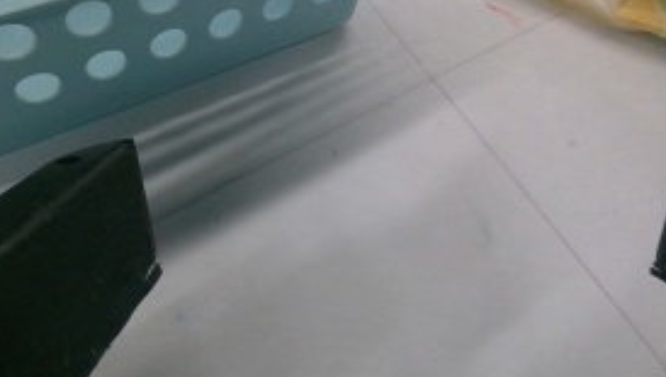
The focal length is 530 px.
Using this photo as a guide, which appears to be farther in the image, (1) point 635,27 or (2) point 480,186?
(1) point 635,27

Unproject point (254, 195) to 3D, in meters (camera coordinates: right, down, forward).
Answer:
(-0.020, 0.002, 0.138)

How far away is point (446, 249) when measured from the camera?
0.457 ft

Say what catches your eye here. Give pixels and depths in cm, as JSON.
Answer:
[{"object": "basket wall", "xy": [98, 27], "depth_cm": 11.3}]

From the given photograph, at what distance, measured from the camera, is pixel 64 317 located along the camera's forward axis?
6.8cm

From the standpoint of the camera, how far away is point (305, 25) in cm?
15.5

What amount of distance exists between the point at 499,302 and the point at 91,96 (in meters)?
0.114

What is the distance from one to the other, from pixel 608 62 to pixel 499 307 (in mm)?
102

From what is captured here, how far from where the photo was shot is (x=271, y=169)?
0.142 meters

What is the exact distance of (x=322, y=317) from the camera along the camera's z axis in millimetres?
127

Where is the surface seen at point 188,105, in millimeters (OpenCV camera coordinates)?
(-39, -22, 147)

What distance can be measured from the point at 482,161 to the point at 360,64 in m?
0.047

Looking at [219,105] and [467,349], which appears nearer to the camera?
[467,349]

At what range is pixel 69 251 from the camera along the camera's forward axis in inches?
2.68

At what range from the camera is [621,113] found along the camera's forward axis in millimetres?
169

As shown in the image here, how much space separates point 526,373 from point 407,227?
48 mm

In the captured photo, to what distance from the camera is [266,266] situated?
0.131 meters

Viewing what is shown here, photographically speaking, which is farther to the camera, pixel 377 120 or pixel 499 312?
pixel 377 120
